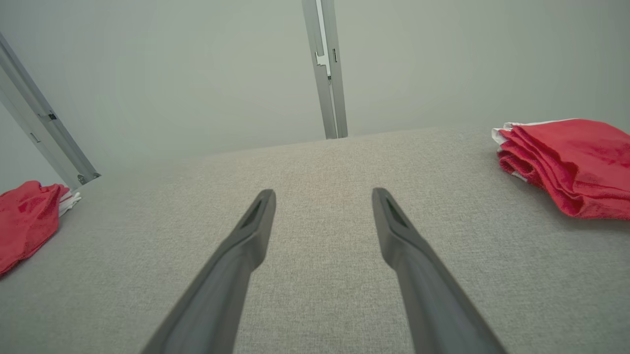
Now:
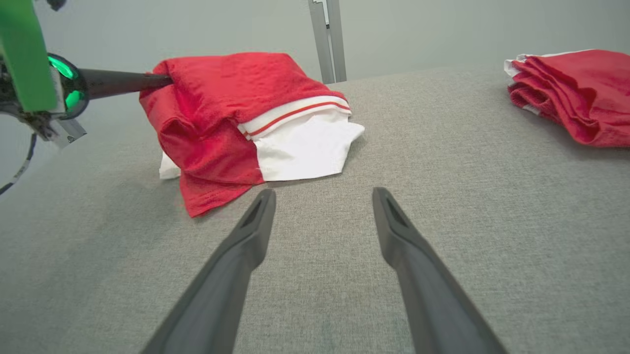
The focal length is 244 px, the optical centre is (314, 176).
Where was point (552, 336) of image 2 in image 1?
out of view
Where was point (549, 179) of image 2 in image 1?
[538, 251]
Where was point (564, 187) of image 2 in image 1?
[554, 260]
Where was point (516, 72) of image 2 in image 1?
[502, 140]
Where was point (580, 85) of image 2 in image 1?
[562, 159]
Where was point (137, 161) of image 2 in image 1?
[143, 212]
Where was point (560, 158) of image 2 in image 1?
[549, 228]
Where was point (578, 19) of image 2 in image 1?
[565, 79]
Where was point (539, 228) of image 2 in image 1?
[530, 305]
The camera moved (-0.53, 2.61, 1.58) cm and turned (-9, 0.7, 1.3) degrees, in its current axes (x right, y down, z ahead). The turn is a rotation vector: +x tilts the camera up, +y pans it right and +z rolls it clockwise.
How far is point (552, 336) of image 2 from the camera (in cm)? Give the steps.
Same point in image 1: out of view, so can't triangulate
Estimated depth ≈ 13.9 cm
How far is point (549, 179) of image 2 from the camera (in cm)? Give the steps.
Same point in image 1: (538, 251)
Lens distortion: too large to triangulate
Estimated depth ≈ 20.5 cm
